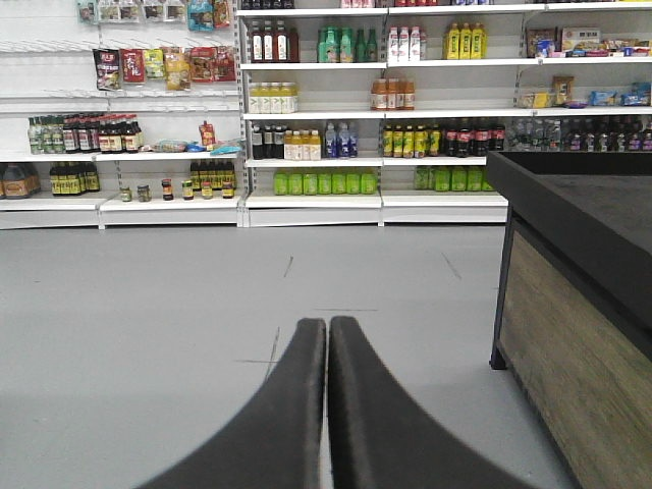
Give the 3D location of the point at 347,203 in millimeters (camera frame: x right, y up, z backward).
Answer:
(157, 164, -3164)

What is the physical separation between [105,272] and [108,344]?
2.432ft

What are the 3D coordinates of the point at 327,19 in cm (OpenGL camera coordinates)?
(2.9, 129.5, -312.2)

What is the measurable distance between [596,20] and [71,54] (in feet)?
10.694

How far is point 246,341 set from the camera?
74.29 inches

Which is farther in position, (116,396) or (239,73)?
(239,73)

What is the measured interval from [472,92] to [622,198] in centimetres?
213.3

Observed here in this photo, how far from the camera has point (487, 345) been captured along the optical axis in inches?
72.58

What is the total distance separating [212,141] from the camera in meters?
3.364

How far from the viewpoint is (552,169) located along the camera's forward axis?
1.553 metres

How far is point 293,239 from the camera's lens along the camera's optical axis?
115.97 inches

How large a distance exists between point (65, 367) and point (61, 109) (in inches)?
86.39

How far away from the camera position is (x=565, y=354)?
117.2cm

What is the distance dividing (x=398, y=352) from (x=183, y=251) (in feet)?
4.874

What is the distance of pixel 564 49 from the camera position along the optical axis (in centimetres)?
308.3

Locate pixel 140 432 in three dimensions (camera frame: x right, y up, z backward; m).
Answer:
(-0.514, -0.573, -1.435)

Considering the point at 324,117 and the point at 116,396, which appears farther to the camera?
the point at 324,117

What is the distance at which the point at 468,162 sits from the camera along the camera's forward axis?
3.111 metres

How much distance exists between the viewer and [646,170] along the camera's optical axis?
5.054 feet

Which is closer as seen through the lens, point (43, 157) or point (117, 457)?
point (117, 457)

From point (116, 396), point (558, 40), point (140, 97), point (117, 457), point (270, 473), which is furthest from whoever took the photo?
point (140, 97)

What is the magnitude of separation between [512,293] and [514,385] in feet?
1.063

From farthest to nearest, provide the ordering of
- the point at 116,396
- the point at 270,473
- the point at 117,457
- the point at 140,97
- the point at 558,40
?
the point at 140,97, the point at 558,40, the point at 116,396, the point at 117,457, the point at 270,473
